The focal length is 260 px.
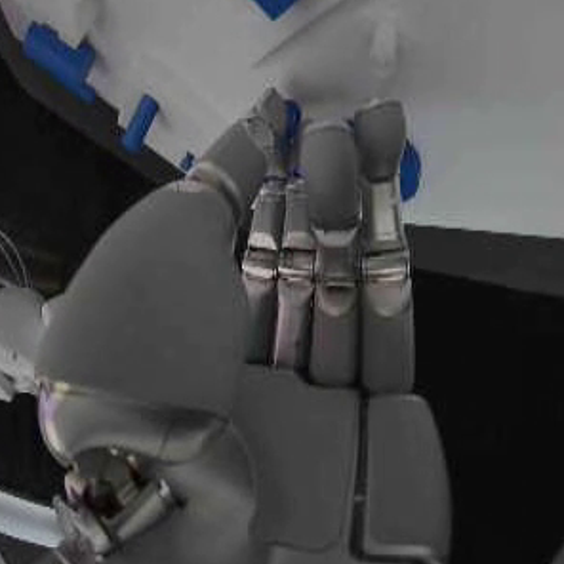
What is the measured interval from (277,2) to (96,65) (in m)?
0.201

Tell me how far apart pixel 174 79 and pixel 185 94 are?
0.51 inches

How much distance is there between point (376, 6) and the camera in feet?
0.215

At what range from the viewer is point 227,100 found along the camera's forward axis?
14.2cm

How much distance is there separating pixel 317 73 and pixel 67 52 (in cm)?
18.6

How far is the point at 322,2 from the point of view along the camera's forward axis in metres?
0.064

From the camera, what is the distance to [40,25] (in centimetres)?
9.3

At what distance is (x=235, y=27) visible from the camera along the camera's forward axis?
0.090 meters

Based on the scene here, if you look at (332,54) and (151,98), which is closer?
(332,54)

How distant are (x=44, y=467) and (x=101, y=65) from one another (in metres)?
1.594

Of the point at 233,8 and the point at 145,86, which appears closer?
the point at 233,8

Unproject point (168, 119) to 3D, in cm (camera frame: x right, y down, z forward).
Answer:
(-9.5, -11.1, 18.8)

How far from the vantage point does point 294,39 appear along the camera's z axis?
0.089 m

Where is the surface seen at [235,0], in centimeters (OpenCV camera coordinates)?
(-1.4, -8.9, 7.7)

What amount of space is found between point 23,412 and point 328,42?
1499mm

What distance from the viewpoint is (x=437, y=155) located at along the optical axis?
0.386ft

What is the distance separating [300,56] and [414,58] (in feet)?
0.161

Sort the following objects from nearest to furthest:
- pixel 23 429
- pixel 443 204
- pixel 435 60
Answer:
pixel 435 60 → pixel 443 204 → pixel 23 429

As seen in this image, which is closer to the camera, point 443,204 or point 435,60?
point 435,60

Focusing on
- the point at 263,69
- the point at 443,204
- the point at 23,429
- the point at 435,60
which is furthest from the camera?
the point at 23,429

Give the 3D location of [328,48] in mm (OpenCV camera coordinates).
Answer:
(23, -74, 88)

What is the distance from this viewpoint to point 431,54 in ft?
0.240

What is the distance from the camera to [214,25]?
91 millimetres
